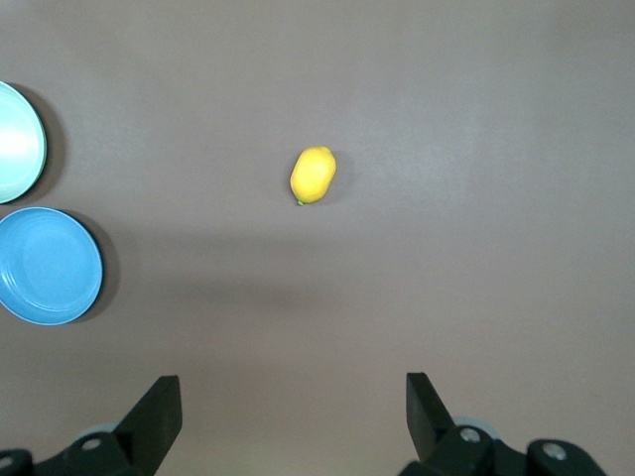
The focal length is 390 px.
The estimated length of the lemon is 4 inches.
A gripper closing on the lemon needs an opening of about 2 inches.
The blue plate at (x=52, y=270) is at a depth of 25 inches.
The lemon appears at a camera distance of 21 inches.
